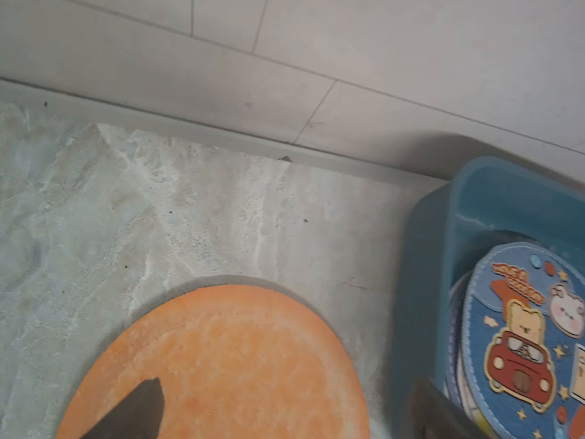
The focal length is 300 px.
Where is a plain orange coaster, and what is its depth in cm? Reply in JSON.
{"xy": [234, 354], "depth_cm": 21.1}
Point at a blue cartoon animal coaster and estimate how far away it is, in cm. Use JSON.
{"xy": [530, 346], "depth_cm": 26.8}
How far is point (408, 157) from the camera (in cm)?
28.7
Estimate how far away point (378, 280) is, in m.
0.265
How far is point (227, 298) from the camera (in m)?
0.216
